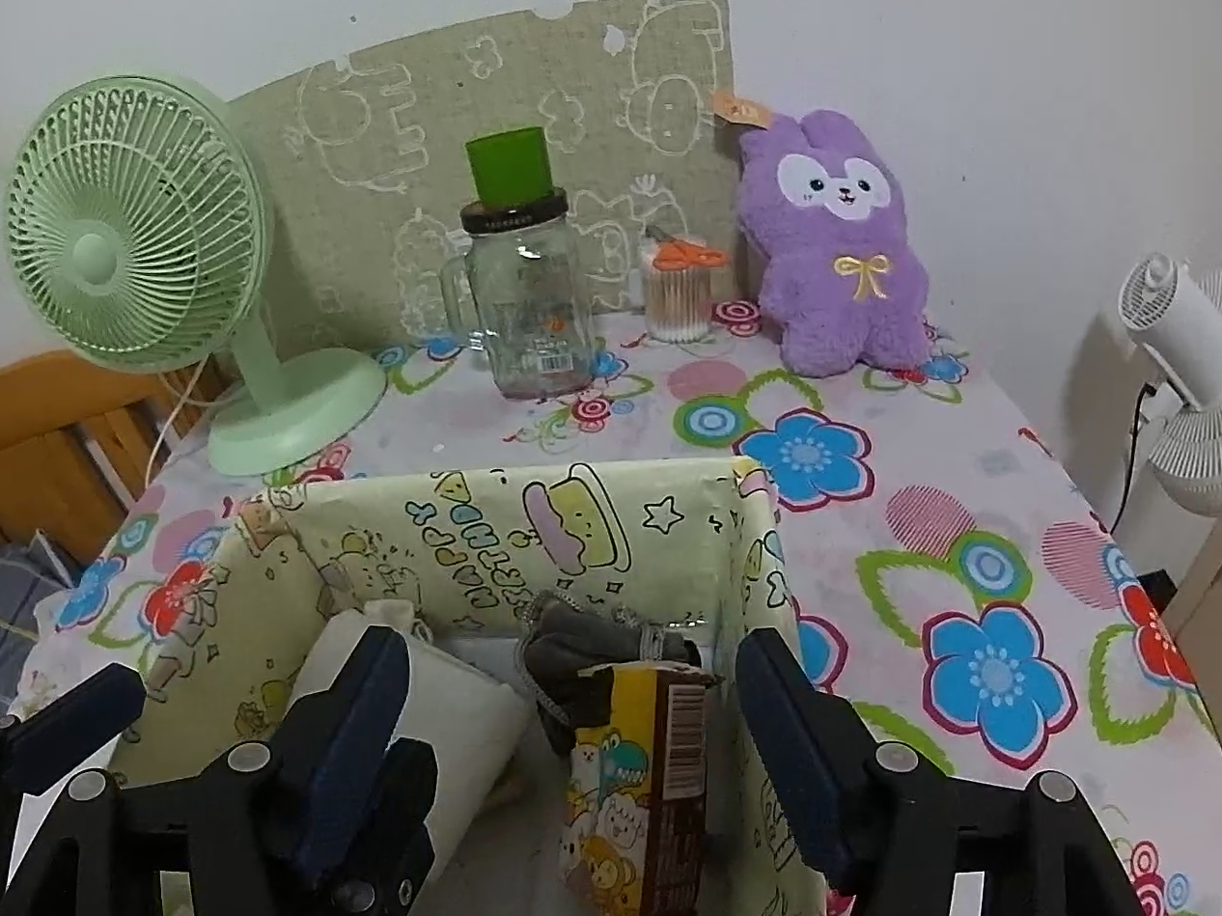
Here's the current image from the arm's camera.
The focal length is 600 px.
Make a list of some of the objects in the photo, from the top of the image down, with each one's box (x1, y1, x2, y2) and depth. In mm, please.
1. green fan: [7, 76, 385, 476]; 250 mm
2. purple plush toy: [737, 110, 930, 376]; 363 mm
3. glass mason jar mug: [440, 213, 596, 400]; 377 mm
4. cotton swab container: [640, 236, 729, 344]; 423 mm
5. white pouch: [291, 600, 533, 882]; 179 mm

